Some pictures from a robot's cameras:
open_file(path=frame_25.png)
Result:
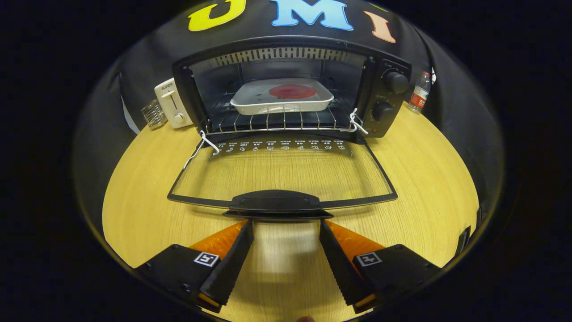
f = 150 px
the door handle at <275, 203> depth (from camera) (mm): 124
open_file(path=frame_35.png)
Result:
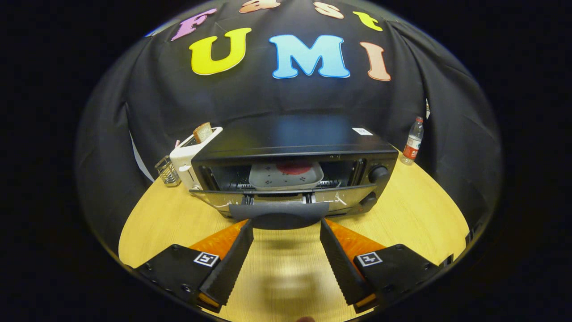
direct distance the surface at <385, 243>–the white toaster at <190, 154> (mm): 467
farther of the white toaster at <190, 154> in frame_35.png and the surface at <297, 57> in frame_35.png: surface at <297, 57> in frame_35.png
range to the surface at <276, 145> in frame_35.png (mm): 195
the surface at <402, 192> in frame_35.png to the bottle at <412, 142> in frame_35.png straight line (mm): 226
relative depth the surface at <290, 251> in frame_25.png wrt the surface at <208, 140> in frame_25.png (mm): -69
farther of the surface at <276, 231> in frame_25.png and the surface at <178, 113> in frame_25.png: surface at <178, 113> in frame_25.png
